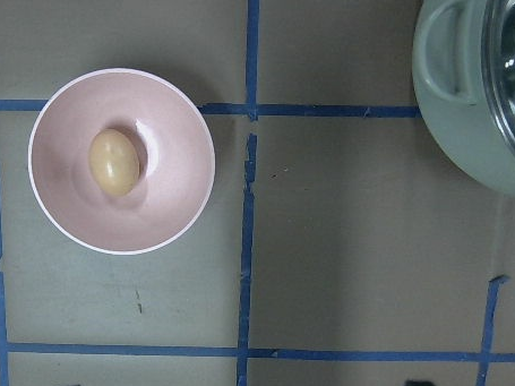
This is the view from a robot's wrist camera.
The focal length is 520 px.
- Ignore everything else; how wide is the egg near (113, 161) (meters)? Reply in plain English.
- The real-world width of the egg near (113, 161) is close to 0.043m.
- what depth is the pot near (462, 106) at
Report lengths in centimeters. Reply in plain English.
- The range from the camera to the pot near (462, 106) is 36.9cm.
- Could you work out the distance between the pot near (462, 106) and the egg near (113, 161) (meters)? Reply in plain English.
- Taking depth into account, the pot near (462, 106) and the egg near (113, 161) are 0.270m apart.
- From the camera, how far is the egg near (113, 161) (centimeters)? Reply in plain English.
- The egg near (113, 161) lies at roughly 44.2cm from the camera.
